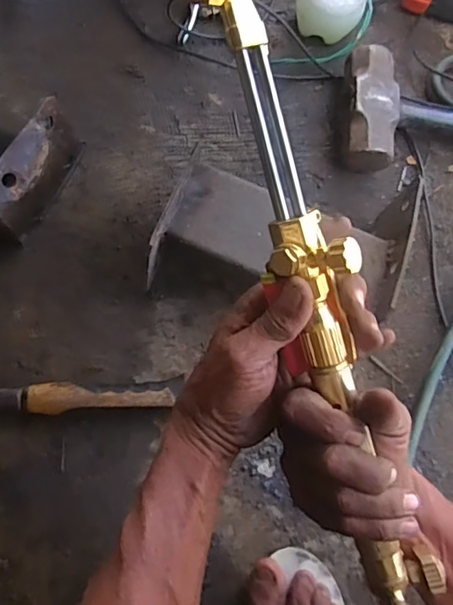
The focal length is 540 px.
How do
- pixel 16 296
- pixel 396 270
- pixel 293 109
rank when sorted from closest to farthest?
pixel 396 270 < pixel 16 296 < pixel 293 109

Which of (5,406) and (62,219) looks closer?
(5,406)

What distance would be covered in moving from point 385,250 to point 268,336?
0.293 m

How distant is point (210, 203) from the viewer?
566mm

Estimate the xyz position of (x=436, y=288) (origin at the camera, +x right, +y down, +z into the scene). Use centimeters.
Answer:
(25.1, -2.2, 68.0)

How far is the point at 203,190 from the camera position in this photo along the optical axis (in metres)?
0.564

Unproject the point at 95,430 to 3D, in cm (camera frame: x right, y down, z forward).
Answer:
(-14.1, 13.2, 58.9)

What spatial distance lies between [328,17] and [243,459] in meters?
0.561

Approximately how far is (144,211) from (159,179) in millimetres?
48

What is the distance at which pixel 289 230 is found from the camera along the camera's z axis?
1.087 ft

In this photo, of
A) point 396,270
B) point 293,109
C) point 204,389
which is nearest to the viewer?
point 204,389

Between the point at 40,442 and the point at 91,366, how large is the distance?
0.093 meters

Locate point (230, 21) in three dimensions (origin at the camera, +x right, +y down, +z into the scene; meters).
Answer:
(0.003, -0.168, 0.300)

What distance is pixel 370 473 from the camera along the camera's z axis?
34.8 centimetres

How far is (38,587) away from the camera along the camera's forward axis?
0.563m

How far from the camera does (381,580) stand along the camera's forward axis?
393 mm

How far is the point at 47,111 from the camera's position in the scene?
54.0 cm

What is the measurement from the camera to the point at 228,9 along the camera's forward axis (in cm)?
29.6

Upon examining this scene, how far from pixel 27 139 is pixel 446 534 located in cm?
49.9

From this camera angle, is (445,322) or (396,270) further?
(445,322)

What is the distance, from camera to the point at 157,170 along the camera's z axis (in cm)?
66.8

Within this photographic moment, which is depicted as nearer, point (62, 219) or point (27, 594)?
point (27, 594)

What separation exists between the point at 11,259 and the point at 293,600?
1.470 feet
